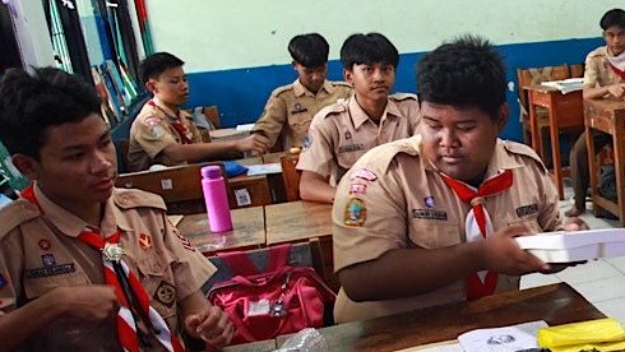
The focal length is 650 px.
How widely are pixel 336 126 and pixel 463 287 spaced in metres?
1.42

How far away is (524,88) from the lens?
5.11 meters

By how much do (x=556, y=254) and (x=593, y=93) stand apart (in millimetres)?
3458

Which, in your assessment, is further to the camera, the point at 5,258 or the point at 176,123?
the point at 176,123

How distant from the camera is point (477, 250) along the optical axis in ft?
4.38

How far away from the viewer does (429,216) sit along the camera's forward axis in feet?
4.80

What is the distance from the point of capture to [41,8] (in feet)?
9.63

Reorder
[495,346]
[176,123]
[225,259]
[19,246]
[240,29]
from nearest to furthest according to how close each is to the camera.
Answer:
1. [495,346]
2. [19,246]
3. [225,259]
4. [176,123]
5. [240,29]

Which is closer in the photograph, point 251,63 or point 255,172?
point 255,172

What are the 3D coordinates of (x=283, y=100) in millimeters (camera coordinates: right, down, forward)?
(-158, -439, 3804)

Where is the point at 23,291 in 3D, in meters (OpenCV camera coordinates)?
(-0.58, 0.23, 1.40)

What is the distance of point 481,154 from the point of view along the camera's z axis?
4.64 ft

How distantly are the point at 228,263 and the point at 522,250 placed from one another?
0.93 metres

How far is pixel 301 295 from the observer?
174 cm

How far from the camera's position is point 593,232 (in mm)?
1142

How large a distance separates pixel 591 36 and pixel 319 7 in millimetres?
2498

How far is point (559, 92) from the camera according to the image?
442 cm

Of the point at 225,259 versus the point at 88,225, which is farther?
the point at 225,259

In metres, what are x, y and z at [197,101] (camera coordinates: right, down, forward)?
(-0.96, -0.63, 5.61)

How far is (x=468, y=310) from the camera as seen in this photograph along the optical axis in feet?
4.46

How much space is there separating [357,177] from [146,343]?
584 mm

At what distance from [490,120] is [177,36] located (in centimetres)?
448

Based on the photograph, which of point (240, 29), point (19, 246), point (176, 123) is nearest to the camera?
point (19, 246)
